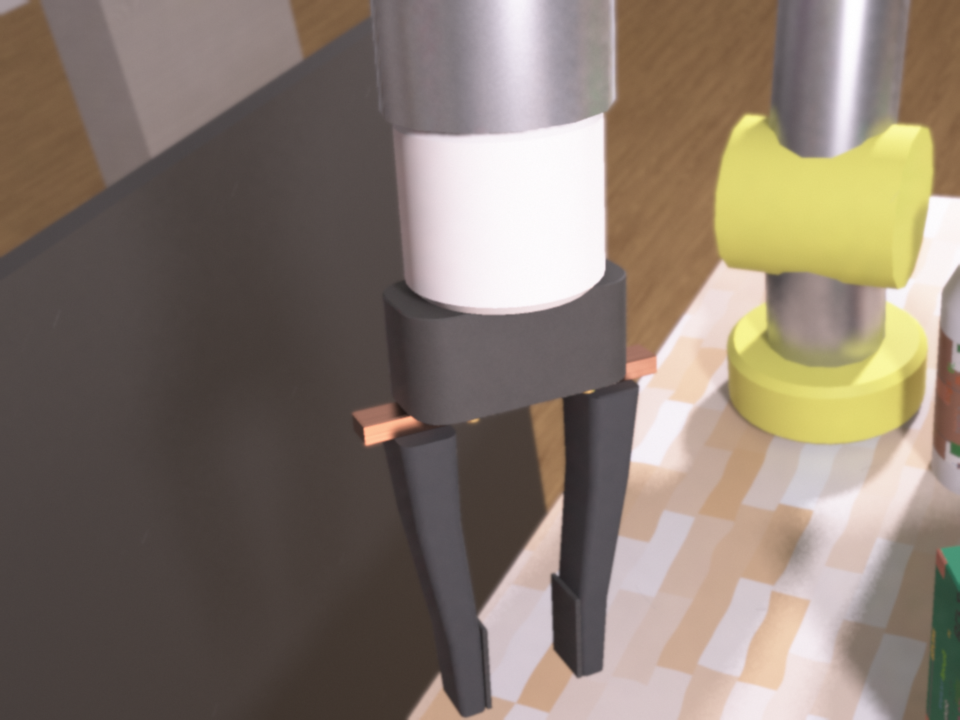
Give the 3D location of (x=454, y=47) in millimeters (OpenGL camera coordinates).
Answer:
(-6, 69, -270)

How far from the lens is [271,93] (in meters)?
0.737

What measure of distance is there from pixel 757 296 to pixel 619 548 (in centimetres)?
22.9

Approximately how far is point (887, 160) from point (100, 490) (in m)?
0.430

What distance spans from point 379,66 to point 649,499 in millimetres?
350

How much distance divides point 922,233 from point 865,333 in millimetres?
55

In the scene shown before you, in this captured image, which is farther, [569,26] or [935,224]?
[935,224]

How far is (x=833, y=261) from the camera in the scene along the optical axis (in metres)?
0.559

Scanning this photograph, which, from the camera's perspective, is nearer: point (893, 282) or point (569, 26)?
point (569, 26)

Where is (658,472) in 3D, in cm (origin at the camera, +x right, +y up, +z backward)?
(8.9, -5.6, -61.0)

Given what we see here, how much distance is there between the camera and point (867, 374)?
59.2 cm

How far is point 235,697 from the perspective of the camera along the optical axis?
78.5cm

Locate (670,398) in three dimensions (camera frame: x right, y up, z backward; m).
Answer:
(0.103, -0.021, -0.660)

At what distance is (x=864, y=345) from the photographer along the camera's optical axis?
23.55 inches

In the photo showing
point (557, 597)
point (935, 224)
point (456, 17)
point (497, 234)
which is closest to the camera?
point (456, 17)

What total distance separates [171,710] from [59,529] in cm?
16.1

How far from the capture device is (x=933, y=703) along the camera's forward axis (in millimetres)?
440

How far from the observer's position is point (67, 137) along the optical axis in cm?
381.2

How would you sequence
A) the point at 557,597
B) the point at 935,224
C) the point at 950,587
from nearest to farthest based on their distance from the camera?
the point at 557,597 < the point at 950,587 < the point at 935,224

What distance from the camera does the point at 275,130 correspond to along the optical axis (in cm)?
73.6

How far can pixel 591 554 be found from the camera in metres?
0.356

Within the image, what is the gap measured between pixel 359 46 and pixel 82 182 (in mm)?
2899

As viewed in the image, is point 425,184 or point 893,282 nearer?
point 425,184
